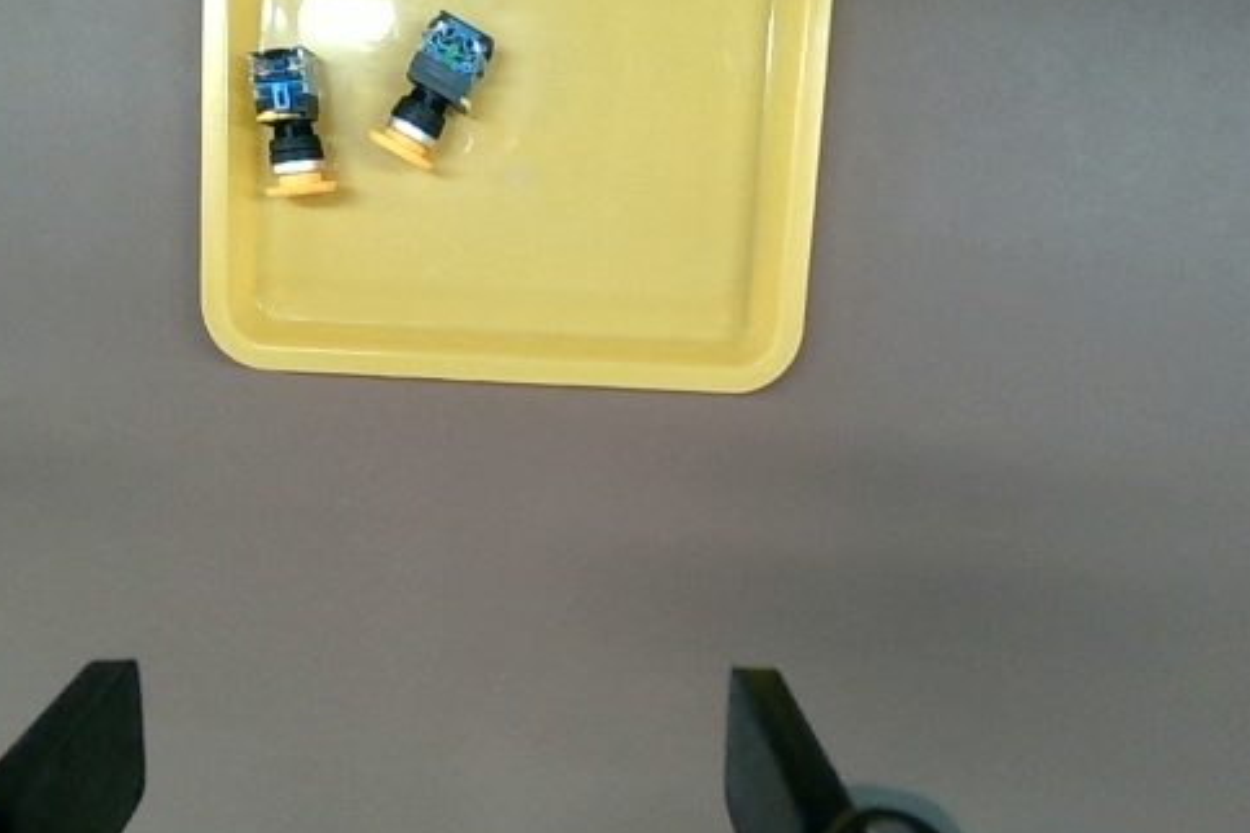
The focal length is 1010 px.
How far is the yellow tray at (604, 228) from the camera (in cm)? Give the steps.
True size ≈ 33.5 cm
Edge pixels: (202, 118), (817, 147)
Apparent size = √((817 − 202)² + (147 − 118)²) = 616 px
Distance from the camera = focal length × true size / apparent size = 1010 × 33.5 / 616 = 54.9 cm
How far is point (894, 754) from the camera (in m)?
0.61
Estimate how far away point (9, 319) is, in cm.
58.8
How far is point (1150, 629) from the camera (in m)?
0.60
